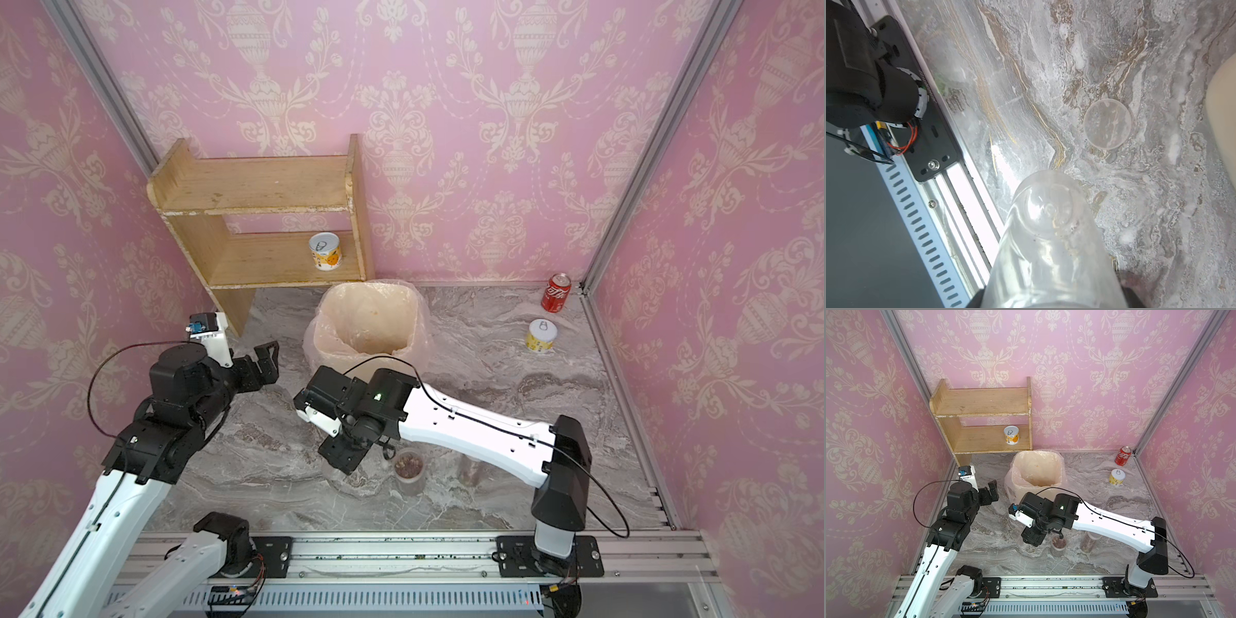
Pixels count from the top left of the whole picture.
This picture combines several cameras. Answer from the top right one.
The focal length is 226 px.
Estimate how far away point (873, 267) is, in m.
0.330
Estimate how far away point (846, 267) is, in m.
0.336
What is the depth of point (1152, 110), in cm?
26.4
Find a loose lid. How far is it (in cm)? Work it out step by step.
Position in the image: (1107, 124)
Edge pixels: (1097, 101), (1118, 147)
Apparent size = sqrt((1118 - 1097)^2 + (147 - 101)^2) = 51 px
True size ≈ 5.8 cm
Depth = focal length * true size / apparent size = 226 * 5.8 / 51 = 25.7 cm
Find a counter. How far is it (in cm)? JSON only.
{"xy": [1165, 63], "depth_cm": 25.9}
